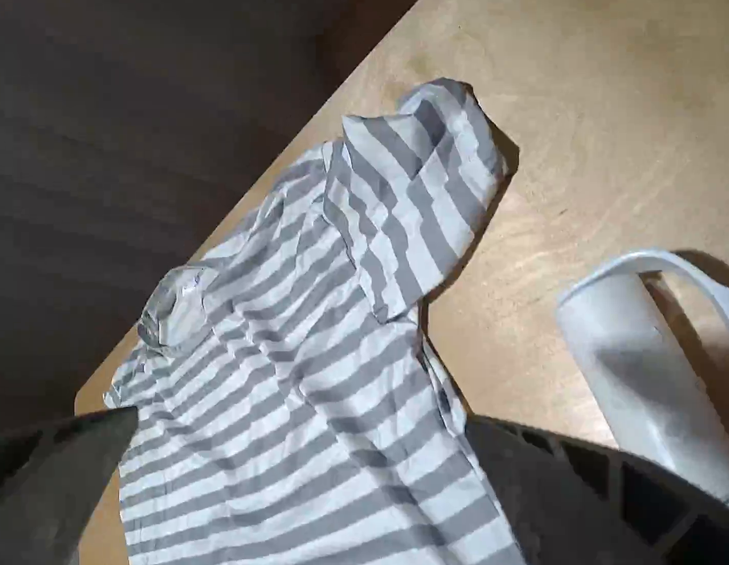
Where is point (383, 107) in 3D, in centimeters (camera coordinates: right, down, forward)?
(1.8, -14.2, 40.1)

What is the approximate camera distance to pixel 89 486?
0.084m

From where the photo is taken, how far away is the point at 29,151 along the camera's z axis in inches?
40.05

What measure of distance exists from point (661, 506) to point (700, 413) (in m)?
0.154

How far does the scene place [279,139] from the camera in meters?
1.257

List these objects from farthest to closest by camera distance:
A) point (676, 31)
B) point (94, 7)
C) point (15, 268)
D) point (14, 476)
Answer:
point (15, 268), point (94, 7), point (676, 31), point (14, 476)

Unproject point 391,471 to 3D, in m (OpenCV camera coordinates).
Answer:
(0.020, 0.127, 0.335)

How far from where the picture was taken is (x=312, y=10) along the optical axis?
3.257 ft

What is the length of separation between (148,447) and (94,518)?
25.2 centimetres

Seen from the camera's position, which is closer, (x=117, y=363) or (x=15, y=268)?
(x=117, y=363)

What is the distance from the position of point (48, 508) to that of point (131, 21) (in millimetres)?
1048

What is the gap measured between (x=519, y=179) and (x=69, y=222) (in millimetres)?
1294

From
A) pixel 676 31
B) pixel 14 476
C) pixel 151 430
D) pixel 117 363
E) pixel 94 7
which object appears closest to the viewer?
pixel 14 476

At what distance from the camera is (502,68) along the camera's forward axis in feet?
1.078

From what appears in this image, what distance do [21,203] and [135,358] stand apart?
2.614ft

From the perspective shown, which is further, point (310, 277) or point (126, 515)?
point (126, 515)

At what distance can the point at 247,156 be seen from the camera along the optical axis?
1.264 metres

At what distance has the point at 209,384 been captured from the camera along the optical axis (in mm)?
516

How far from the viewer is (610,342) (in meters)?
0.217

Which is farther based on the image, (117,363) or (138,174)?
(138,174)

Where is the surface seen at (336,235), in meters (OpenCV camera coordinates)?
(-0.021, -0.038, 0.404)

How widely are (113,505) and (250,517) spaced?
0.377 meters

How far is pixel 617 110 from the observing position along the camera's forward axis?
0.892ft
